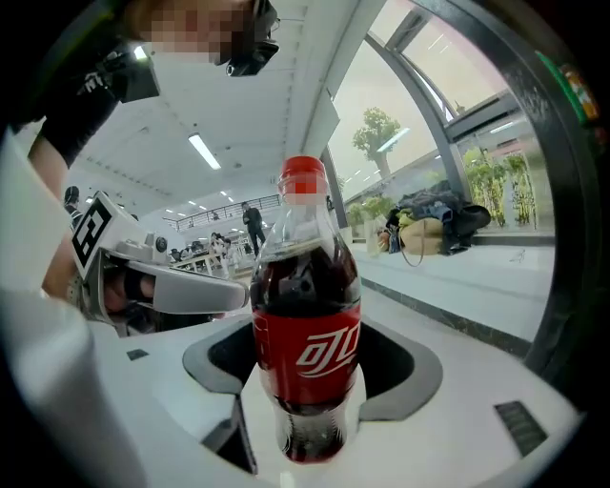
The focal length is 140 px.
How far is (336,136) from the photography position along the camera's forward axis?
164.5cm

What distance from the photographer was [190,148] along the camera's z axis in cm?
201.8

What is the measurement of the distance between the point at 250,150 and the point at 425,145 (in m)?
3.42

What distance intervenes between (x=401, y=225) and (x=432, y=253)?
0.24 metres

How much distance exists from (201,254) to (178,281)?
3.73 m

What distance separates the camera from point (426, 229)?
628 mm

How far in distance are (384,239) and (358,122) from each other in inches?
52.18

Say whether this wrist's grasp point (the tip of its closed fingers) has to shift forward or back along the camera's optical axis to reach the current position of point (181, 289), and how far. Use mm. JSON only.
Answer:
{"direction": "back", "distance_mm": 21}

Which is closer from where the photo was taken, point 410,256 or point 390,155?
point 410,256

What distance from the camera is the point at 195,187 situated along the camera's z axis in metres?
3.37

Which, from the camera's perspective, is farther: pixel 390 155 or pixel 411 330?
pixel 390 155

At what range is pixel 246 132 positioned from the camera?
228.3 centimetres

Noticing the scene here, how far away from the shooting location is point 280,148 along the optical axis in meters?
3.18

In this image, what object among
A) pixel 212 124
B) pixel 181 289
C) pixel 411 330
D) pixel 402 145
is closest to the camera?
pixel 181 289

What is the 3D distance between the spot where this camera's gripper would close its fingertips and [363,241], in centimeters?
179.1

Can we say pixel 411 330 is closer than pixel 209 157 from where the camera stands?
Yes

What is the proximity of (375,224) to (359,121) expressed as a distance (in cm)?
119.6

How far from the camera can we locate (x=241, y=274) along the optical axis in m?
3.41

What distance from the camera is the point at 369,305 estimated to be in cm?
103.8

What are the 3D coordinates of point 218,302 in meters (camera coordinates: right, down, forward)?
(-0.076, 0.050, 0.103)

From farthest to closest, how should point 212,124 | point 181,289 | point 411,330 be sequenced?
point 212,124, point 411,330, point 181,289

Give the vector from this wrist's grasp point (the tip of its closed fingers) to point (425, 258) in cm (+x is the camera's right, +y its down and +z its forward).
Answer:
(63.0, 3.6, 55.4)

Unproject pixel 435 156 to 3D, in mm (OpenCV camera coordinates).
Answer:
(825, -570, 692)

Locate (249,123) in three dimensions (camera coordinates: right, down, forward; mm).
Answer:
(-1139, -2203, 2096)

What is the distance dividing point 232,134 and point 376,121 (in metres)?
2.62

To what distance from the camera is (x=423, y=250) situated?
665 mm

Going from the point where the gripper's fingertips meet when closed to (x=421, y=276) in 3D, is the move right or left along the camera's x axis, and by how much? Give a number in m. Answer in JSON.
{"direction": "right", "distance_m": 0.642}
